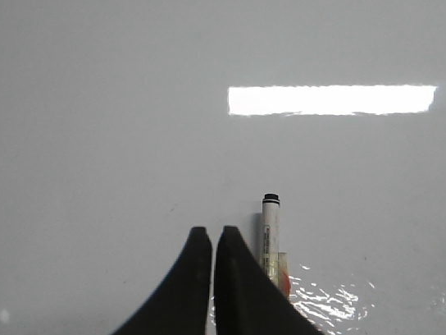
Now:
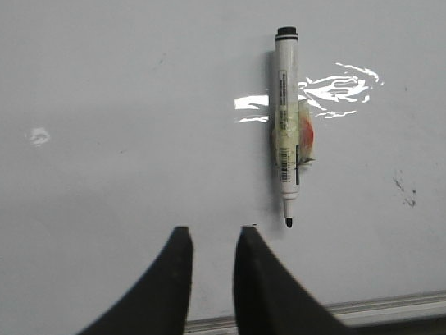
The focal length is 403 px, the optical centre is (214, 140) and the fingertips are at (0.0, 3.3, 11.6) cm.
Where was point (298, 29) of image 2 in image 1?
[280, 197]
